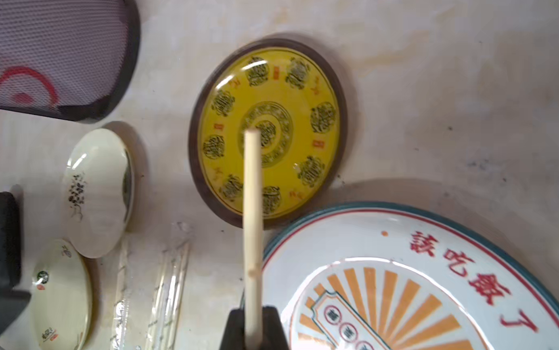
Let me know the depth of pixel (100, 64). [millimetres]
301
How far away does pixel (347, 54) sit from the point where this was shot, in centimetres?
22.5
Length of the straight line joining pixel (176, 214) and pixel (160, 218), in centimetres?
2.5
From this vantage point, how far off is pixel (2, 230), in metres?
0.404
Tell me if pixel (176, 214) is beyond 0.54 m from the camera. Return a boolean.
false
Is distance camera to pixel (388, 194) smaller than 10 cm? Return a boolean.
false
